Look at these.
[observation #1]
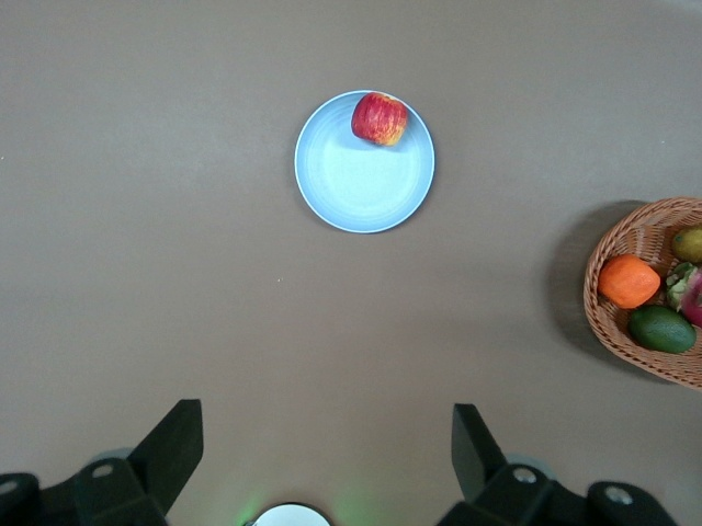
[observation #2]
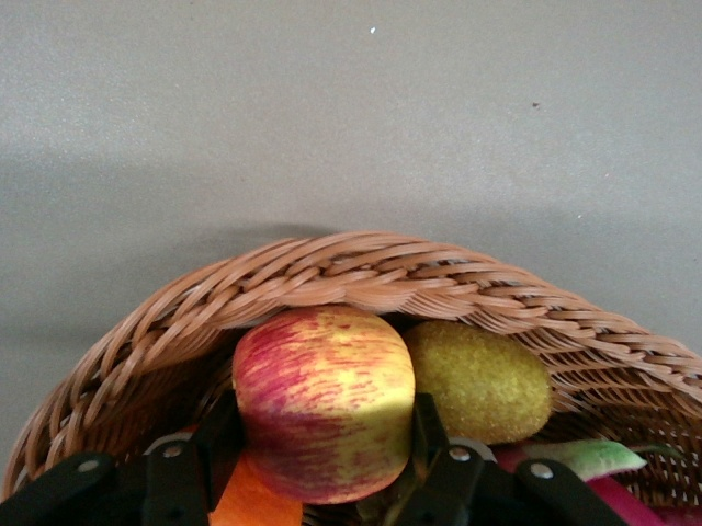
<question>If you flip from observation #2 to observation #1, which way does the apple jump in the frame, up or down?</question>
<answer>Up</answer>
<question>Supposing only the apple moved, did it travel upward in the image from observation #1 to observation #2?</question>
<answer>No</answer>
